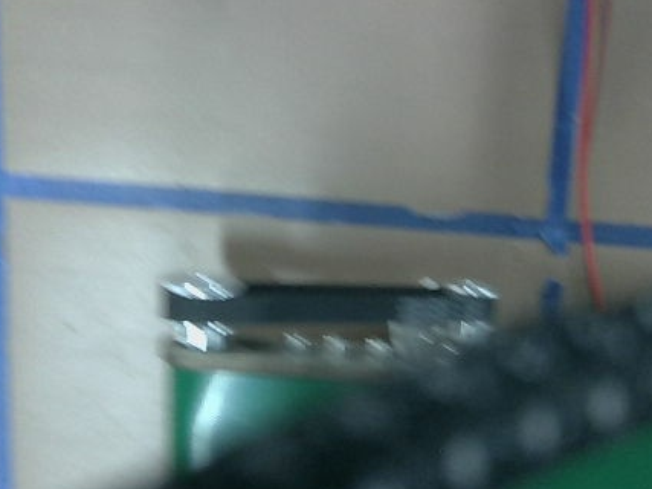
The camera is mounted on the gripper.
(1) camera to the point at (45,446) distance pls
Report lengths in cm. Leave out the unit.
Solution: 31.8
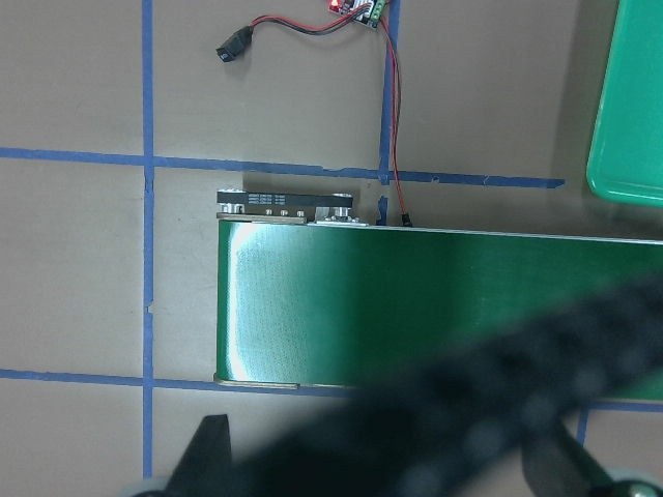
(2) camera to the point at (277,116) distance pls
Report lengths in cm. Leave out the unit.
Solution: 48.0
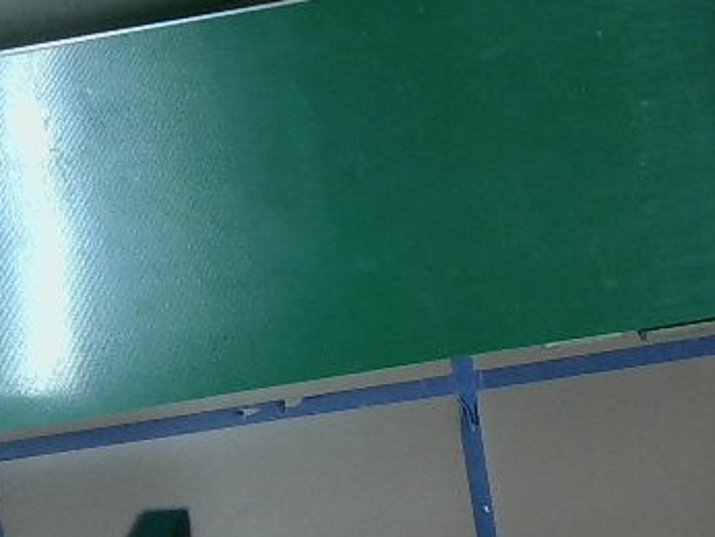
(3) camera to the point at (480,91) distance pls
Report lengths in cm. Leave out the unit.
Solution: 35.2
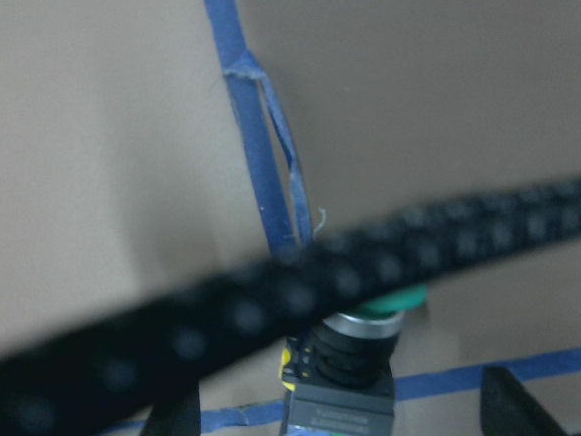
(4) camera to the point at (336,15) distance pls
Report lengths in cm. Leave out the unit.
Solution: 14.9
